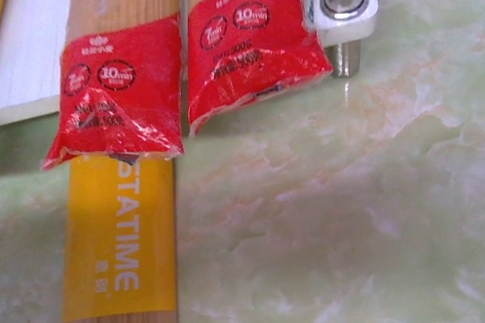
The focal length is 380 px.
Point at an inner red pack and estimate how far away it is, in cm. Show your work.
Pixel: (121, 76)
Endpoints: (105, 33), (117, 157)
Size in pixels = sqrt((117 - 105)^2 + (157 - 33)^2) = 125 px
True size: about 7.6 cm
Depth = focal length * true size / size in pixels = 380 * 7.6 / 125 = 23.1 cm
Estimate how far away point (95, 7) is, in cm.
23.9
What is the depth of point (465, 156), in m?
0.265
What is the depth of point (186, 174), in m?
0.302
